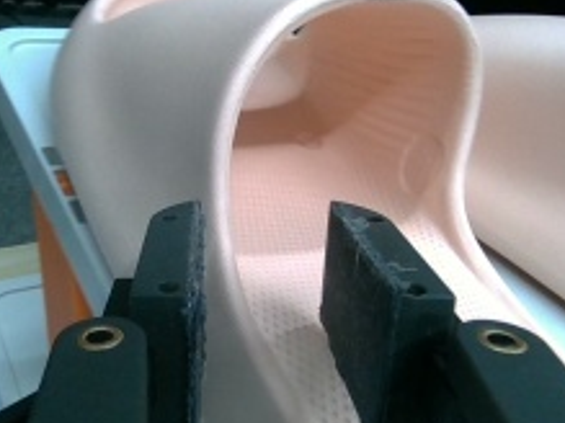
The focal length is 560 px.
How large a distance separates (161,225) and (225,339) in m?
0.02

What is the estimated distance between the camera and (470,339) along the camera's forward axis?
71 millimetres

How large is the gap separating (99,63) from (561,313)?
173 mm

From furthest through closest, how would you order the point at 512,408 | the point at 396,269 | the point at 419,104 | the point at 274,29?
the point at 419,104, the point at 274,29, the point at 396,269, the point at 512,408

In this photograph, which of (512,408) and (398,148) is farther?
(398,148)

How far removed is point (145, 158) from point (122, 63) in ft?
0.13

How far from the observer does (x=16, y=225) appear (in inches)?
48.91

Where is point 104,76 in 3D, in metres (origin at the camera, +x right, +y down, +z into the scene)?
(-0.054, -0.041, 0.163)

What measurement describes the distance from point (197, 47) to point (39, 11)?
2240 mm

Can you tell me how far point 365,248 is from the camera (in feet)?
0.29

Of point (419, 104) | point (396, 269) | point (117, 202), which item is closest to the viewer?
point (396, 269)

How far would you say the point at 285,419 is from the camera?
94 millimetres

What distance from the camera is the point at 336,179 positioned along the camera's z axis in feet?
0.68

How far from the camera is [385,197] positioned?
0.669ft

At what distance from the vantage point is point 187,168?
0.394 feet

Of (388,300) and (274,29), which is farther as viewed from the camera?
(274,29)

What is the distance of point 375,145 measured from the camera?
0.692 feet

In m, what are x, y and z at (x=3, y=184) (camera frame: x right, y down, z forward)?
(-0.693, -0.068, 1.320)

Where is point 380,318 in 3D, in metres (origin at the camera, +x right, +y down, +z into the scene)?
(0.014, 0.015, 0.082)

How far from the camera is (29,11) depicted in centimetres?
201.9

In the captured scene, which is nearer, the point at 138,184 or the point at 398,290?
the point at 398,290

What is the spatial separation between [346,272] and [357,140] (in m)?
0.12

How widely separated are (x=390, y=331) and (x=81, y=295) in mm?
107
